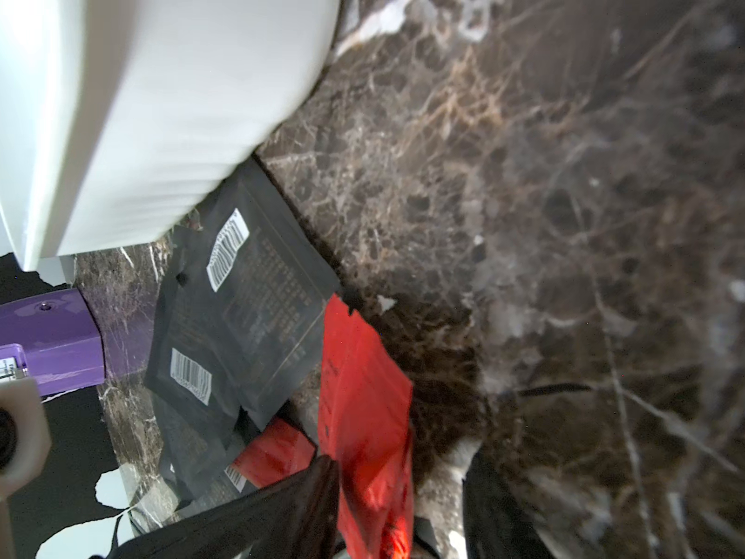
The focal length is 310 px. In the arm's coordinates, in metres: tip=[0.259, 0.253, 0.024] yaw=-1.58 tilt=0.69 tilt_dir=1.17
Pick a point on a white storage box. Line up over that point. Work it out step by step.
White storage box: pixel (123, 98)
Where the gripper would land: (398, 465)
Offset right in the picture ~ -0.043 m
Offset up in the picture ~ 0.092 m
Picture right, in the arm's axes = (cos(yaw), sin(yaw)) = (cos(-1.58), sin(-1.58)) = (-0.009, -1.000)
Picture up, in the arm's axes = (-sin(yaw), cos(yaw)) = (1.000, -0.009)
Move = offset right * picture right + offset up * picture up = -0.043 * (-0.009, -1.000) + 0.092 * (1.000, -0.009) = (0.092, 0.042) m
Target = tip + move = (0.259, 0.253) + (0.092, 0.042) = (0.351, 0.295) m
Length of the move = sqrt(0.092**2 + 0.042**2) = 0.101 m
Lined up before moving (within 0.02 m)? 0.101 >= 0.02, so no
